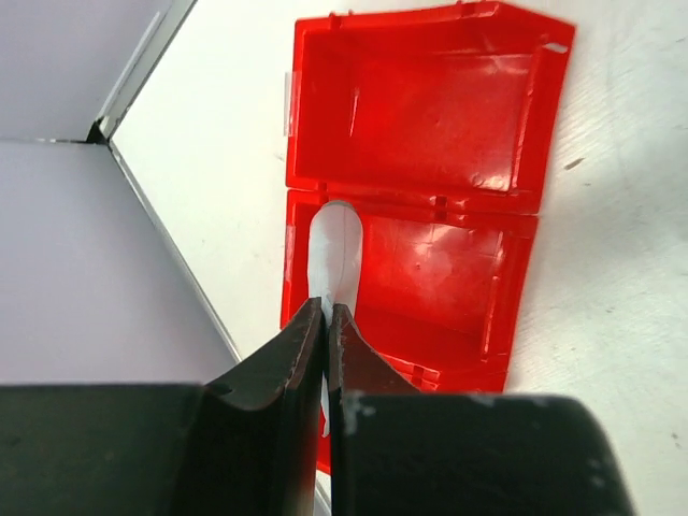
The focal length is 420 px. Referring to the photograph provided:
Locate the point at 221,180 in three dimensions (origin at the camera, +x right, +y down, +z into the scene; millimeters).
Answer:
(-131, -90, 462)

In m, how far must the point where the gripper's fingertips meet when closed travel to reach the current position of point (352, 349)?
0.05

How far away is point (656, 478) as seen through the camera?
1.021ft

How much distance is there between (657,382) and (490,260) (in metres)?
0.14

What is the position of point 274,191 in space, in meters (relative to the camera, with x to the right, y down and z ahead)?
(-0.068, -0.072, 0.431)

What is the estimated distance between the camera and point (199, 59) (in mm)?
446

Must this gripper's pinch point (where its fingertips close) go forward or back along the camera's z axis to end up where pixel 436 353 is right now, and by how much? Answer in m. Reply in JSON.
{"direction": "forward", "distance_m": 0.176}

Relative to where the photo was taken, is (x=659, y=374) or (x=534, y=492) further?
(x=659, y=374)

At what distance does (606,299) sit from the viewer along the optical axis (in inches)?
11.98

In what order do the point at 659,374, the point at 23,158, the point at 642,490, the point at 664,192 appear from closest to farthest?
the point at 664,192 < the point at 659,374 < the point at 642,490 < the point at 23,158

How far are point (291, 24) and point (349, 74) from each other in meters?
0.09

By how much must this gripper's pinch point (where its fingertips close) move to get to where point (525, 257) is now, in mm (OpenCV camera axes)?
(134, -21, 146)

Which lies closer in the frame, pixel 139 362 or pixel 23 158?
pixel 139 362

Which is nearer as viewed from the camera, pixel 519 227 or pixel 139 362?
pixel 519 227

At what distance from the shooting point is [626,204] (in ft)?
0.94

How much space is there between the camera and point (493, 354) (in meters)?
0.31

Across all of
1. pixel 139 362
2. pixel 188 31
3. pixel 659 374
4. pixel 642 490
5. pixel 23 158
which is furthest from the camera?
pixel 23 158

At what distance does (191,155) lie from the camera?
0.48 meters

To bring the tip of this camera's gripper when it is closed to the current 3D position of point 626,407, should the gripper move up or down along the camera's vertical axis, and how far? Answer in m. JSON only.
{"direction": "down", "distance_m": 0.091}

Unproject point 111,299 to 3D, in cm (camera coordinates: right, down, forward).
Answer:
(-27.1, 4.3, 49.3)

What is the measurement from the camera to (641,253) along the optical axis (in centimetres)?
28.9

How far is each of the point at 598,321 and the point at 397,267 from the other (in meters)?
0.16

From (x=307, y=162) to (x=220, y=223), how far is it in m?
0.18

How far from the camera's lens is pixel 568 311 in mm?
319

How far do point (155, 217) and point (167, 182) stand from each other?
5.8cm

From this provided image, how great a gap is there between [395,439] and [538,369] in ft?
1.15

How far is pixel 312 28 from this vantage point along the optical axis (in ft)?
0.95
